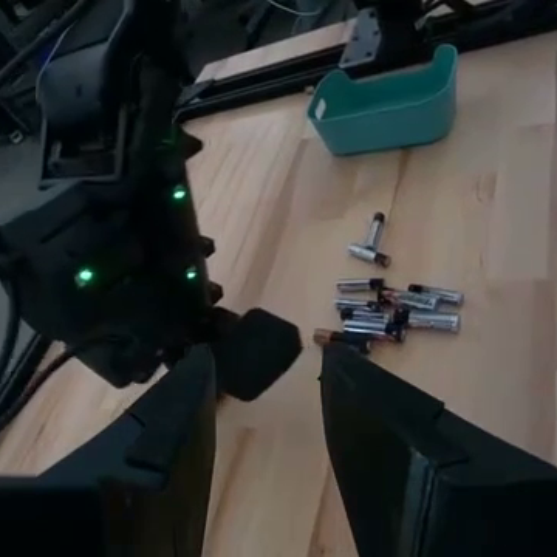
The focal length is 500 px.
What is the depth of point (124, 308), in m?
0.290
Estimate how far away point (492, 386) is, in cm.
34.8
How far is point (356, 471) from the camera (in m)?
0.083
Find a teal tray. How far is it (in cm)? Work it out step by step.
Pixel: (389, 110)
Endpoints: (313, 123), (456, 89)
Size in the image = sqrt((456 - 313)^2 + (123 - 89)^2) = 147 px
Actual size ≈ 14.5 cm
Depth = focal length * actual size / size in the image = 500 * 14.5 / 147 = 49.3 cm
